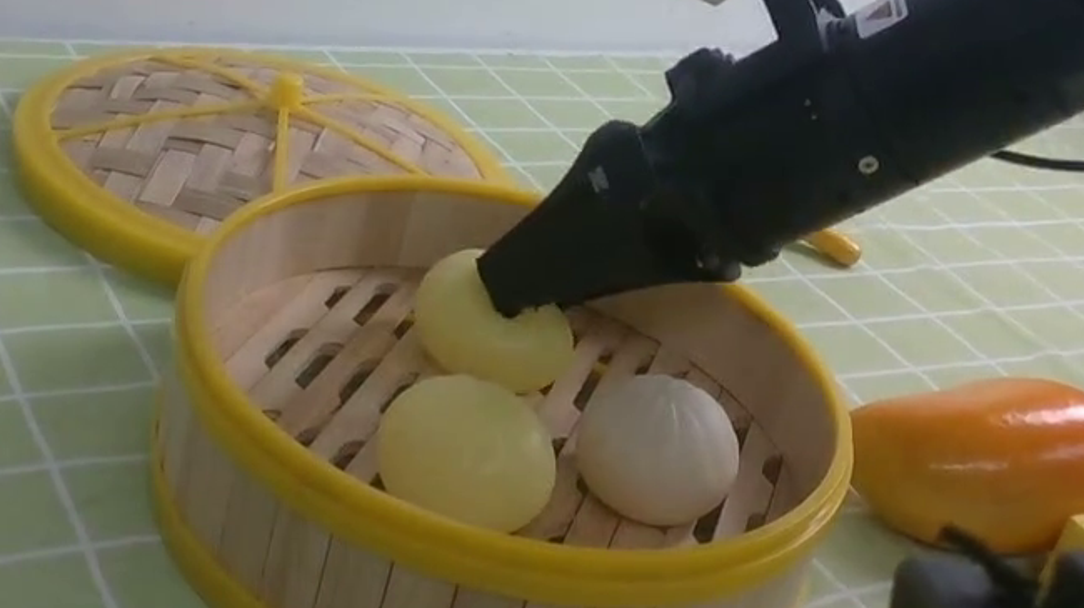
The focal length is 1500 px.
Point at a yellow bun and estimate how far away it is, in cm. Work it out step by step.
Location: (484, 343)
Endpoints: (422, 281), (556, 377)
Apparent size = sqrt((556 - 422)^2 + (377 - 281)^2) = 165 px
Physical size ≈ 5.7 cm
Distance from the camera = focal length * physical size / apparent size = 1500 * 5.7 / 165 = 51.8 cm
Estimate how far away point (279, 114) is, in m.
0.656
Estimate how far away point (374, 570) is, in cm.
39.7
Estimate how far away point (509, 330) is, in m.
0.514
